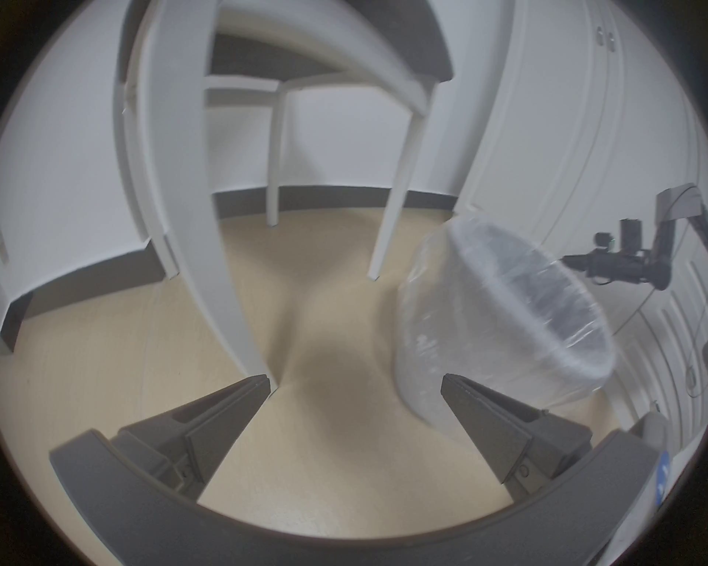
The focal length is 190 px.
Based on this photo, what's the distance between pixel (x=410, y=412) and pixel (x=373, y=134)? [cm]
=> The distance is about 83.2 centimetres.
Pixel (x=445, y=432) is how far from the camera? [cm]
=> I'd say 23.3 centimetres.
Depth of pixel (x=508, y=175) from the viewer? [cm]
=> 51.3 centimetres.
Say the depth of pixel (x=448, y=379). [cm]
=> I'd say 8.1 centimetres.
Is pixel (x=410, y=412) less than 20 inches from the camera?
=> Yep
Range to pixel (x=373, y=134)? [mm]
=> Looks like 596 millimetres.
